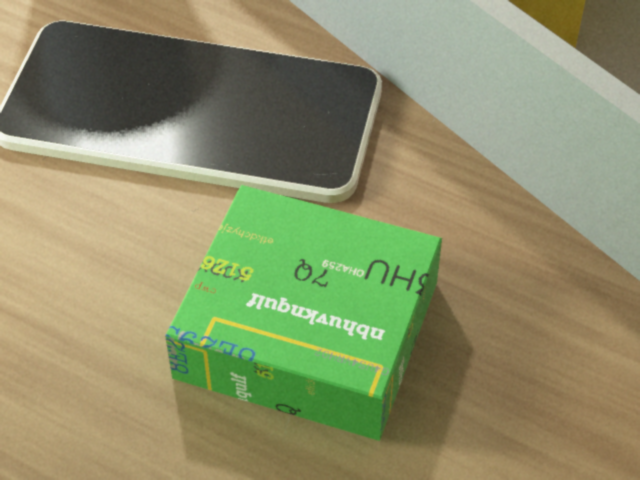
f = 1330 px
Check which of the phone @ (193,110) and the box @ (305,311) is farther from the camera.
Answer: The phone
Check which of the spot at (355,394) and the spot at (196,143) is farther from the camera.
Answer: The spot at (196,143)
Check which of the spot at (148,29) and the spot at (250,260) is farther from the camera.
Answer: The spot at (148,29)
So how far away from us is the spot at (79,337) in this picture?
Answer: 50.8cm
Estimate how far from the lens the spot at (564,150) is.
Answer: 51.9cm
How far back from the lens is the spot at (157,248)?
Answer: 53.5cm
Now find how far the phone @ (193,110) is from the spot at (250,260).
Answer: 10.4cm
